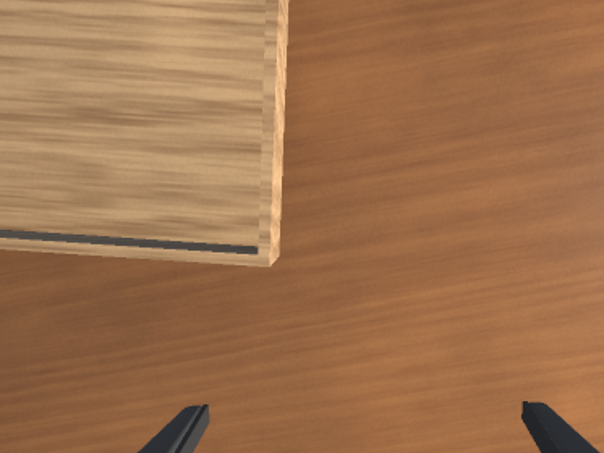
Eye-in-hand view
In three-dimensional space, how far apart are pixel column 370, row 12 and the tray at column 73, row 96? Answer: 3.5 inches
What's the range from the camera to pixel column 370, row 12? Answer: 5.8 inches
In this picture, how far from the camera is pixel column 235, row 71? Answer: 6.0 inches
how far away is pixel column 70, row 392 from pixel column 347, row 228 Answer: 4.1 inches
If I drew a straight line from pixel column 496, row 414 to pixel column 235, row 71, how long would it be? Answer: 5.1 inches
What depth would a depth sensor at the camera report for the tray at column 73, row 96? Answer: 6.3 inches
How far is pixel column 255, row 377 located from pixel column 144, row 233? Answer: 2.2 inches
